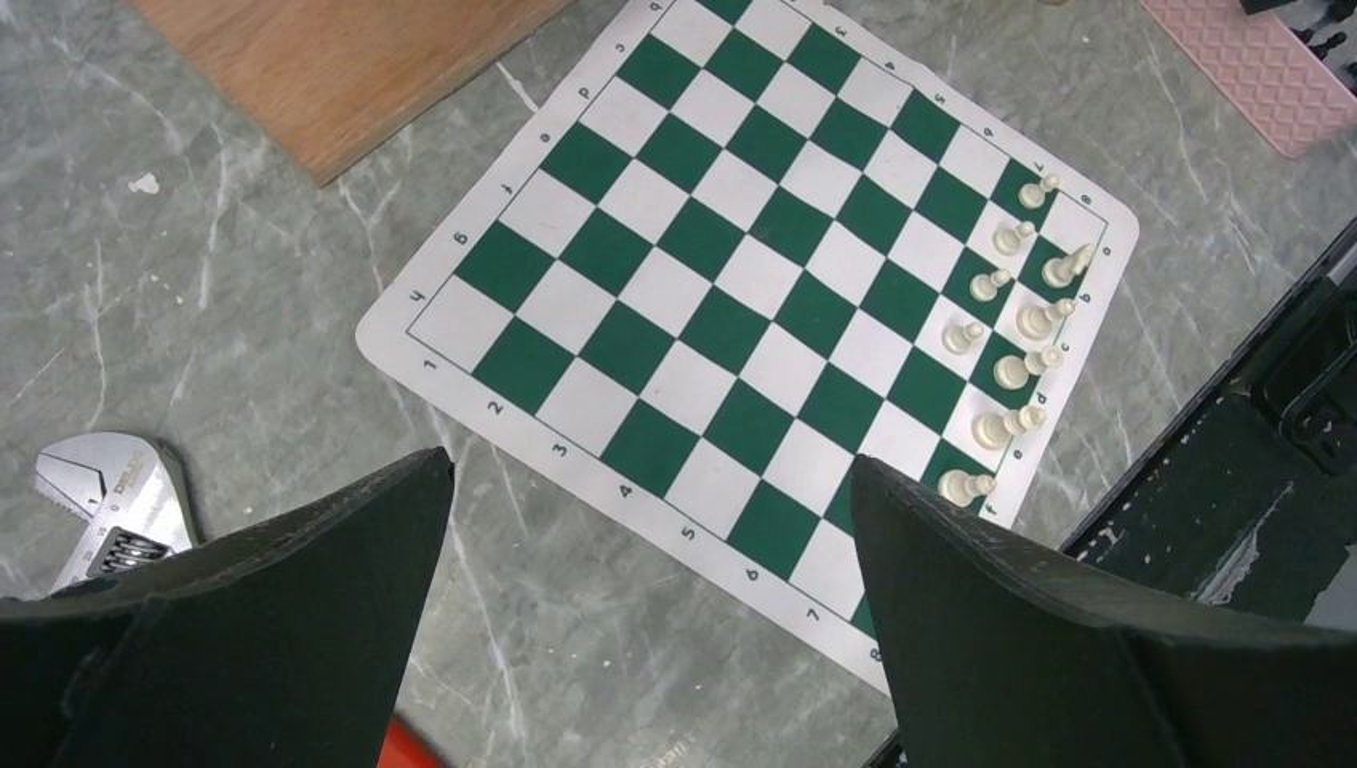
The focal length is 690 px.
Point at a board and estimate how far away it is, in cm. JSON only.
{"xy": [680, 295], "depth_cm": 36.3}
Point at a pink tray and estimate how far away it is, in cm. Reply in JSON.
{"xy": [1284, 88], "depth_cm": 44.7}
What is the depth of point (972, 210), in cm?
40.9
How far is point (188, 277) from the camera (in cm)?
32.1
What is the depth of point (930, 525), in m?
0.102
